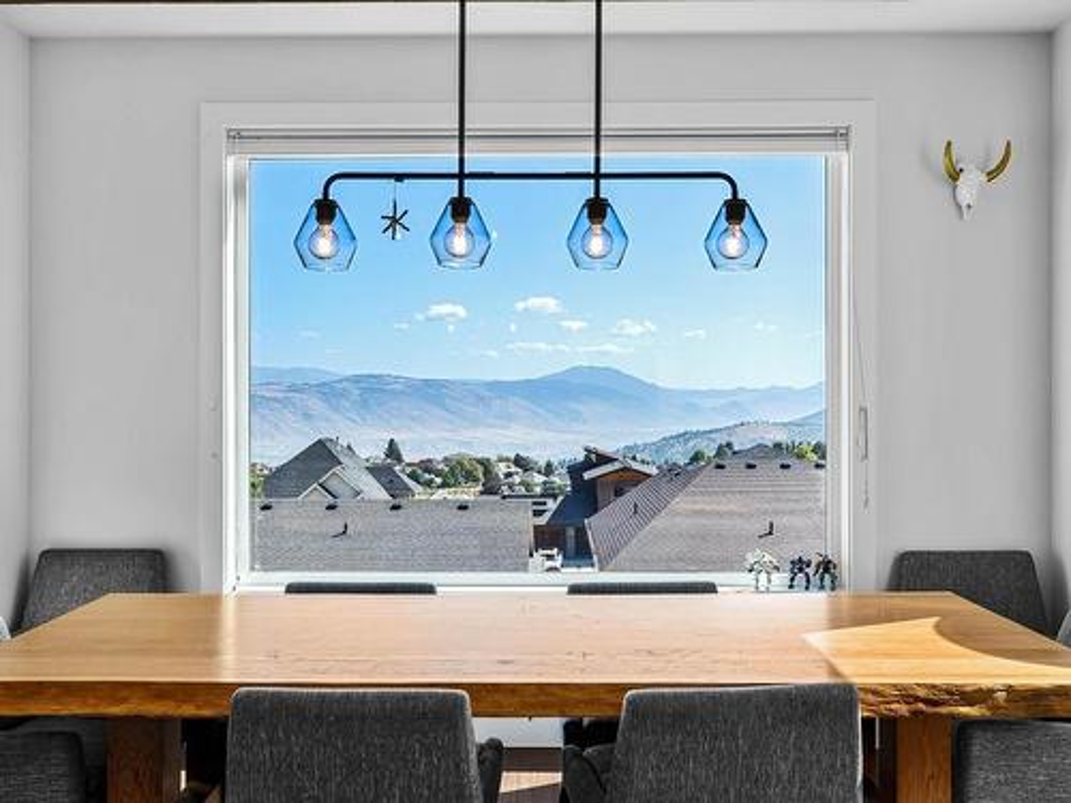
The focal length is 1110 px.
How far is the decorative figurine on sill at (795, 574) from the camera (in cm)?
384.0
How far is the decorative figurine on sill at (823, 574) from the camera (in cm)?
380.3
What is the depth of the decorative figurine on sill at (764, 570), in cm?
386.5
